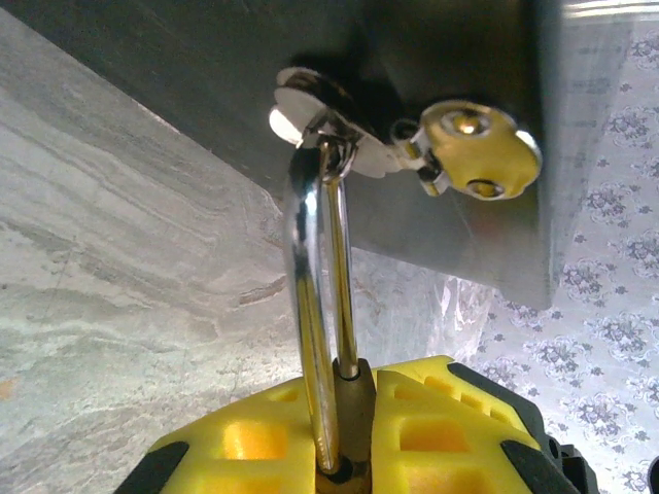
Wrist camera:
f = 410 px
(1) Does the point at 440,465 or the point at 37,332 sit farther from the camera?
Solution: the point at 37,332
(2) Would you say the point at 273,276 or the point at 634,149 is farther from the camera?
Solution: the point at 634,149
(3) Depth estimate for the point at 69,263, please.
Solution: ~3.4in
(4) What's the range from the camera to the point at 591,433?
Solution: ~20.9in
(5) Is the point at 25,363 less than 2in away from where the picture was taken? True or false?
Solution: false
